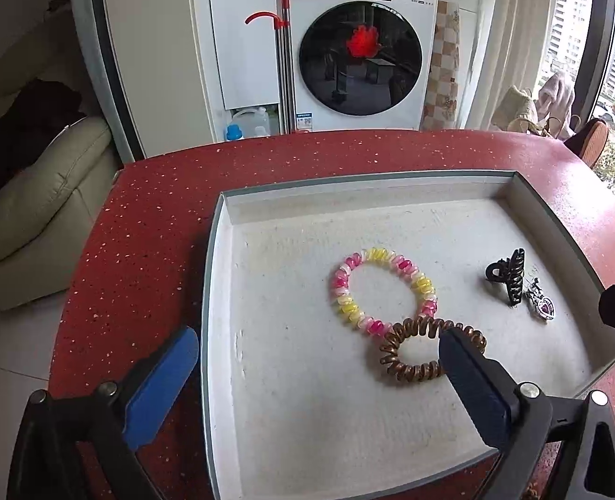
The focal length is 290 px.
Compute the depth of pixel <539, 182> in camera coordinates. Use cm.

roughly 28.2 cm

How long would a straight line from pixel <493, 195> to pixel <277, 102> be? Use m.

roughly 1.033 m

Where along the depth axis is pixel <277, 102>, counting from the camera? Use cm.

roughly 106.8 cm

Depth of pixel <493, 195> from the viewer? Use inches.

roughly 9.8 in

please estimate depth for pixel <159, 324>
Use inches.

roughly 7.3 in

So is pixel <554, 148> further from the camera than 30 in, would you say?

no

